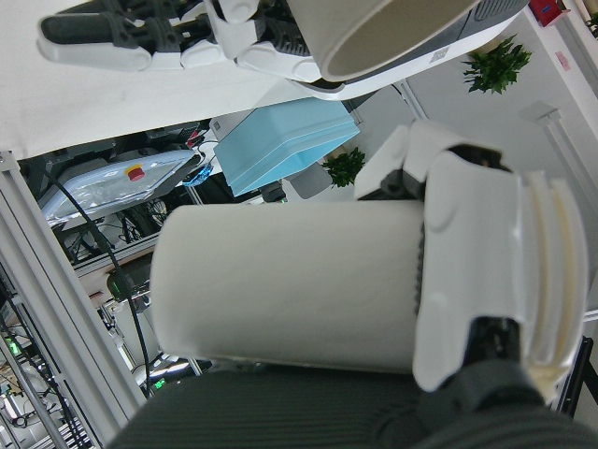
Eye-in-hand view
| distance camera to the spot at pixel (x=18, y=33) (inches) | 15.3 |
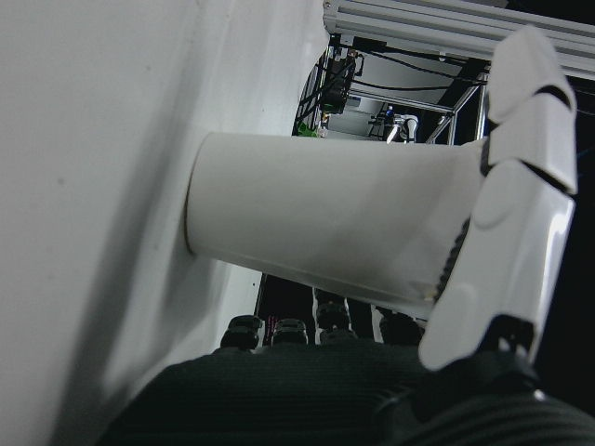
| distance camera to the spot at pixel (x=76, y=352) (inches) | 4.0 |
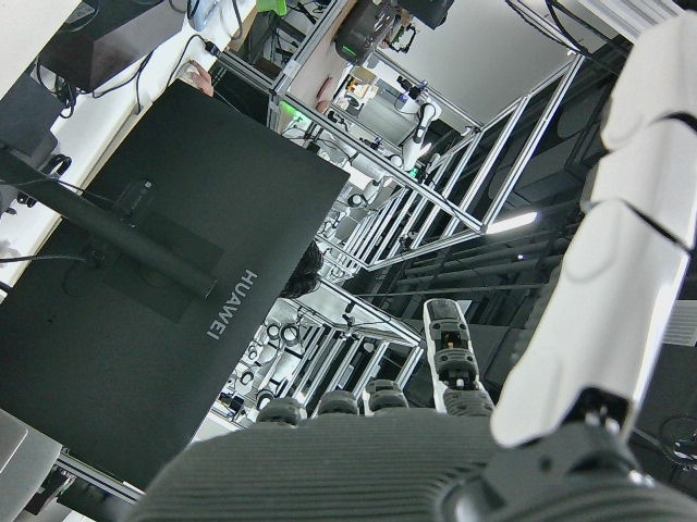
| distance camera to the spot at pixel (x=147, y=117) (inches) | 30.5 |
